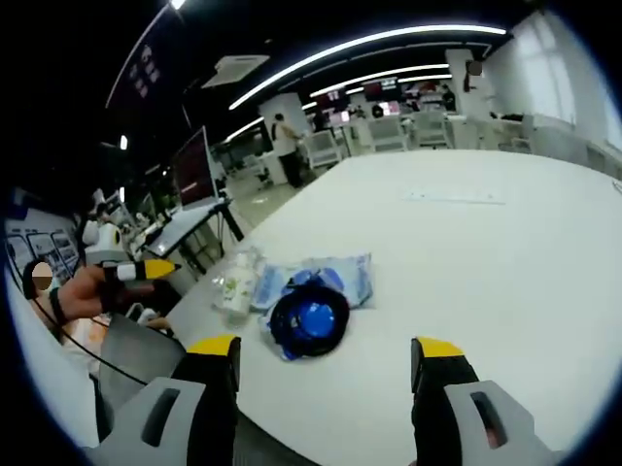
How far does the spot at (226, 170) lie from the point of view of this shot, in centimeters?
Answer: 425.5 centimeters
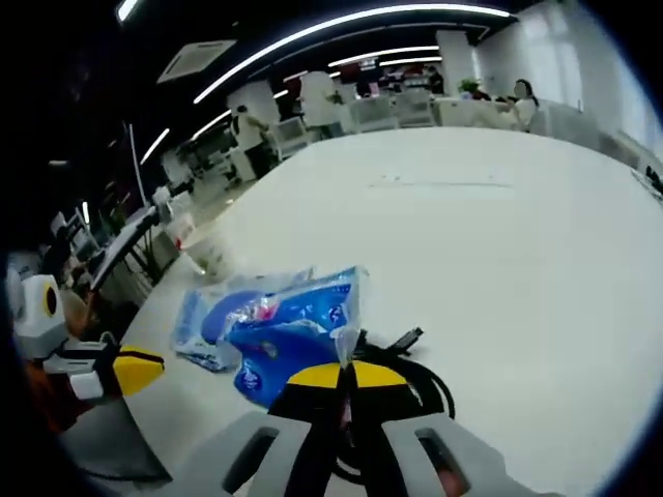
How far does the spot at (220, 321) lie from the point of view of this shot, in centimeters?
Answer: 24.1 centimeters
